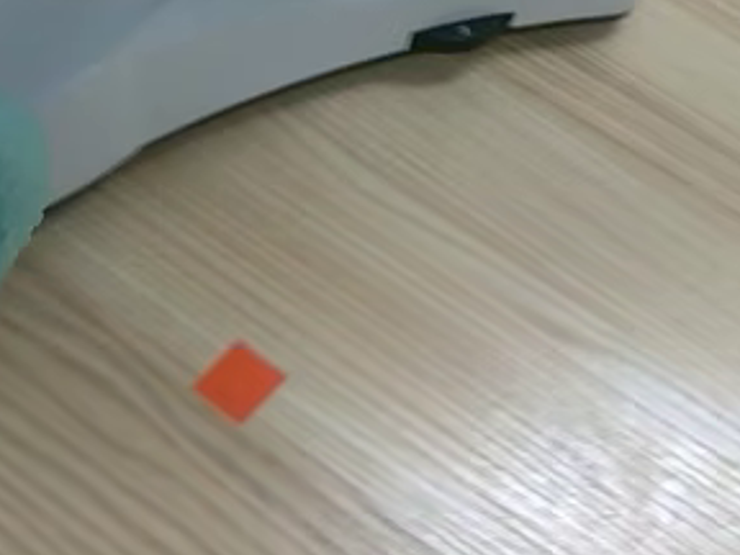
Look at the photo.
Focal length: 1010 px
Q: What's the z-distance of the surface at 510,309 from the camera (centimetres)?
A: 33.4 centimetres from the camera.
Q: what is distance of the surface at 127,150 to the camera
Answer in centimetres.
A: Roughly 31.3 centimetres.
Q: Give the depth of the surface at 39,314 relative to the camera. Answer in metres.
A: About 0.310 metres from the camera.
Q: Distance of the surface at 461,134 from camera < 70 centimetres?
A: Yes
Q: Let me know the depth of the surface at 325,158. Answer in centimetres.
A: Somewhere near 35.0 centimetres.
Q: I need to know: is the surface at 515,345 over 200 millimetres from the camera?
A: Yes
